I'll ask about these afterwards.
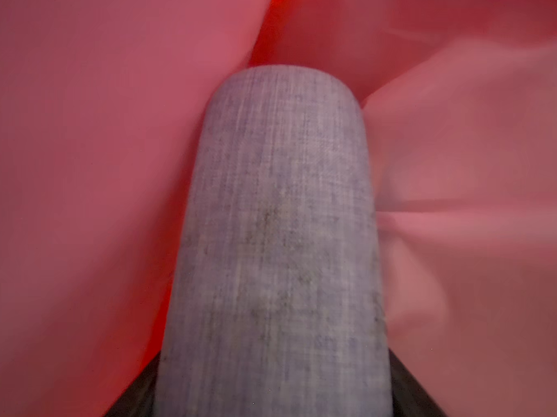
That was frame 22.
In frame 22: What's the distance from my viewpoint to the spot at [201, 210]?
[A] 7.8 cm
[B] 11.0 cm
A
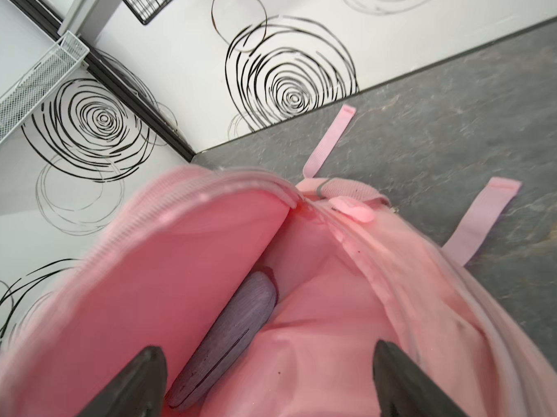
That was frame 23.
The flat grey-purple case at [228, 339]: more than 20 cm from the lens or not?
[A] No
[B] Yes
B
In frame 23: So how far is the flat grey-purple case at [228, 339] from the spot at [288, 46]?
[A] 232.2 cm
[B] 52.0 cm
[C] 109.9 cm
B
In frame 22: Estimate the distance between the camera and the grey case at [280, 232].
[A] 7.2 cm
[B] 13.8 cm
A
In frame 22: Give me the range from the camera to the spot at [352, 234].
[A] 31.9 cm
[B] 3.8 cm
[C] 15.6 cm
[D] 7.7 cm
D
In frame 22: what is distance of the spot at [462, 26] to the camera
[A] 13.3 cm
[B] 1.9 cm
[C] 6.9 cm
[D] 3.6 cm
C
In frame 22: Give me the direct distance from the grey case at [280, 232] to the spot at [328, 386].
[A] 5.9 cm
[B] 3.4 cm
B
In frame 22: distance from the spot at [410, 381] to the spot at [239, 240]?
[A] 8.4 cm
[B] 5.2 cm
B
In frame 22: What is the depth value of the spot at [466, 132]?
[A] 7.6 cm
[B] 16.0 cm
A
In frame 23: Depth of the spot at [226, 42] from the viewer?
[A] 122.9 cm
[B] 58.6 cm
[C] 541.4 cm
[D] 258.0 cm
B
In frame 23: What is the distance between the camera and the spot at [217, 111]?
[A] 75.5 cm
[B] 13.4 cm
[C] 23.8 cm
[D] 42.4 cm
A
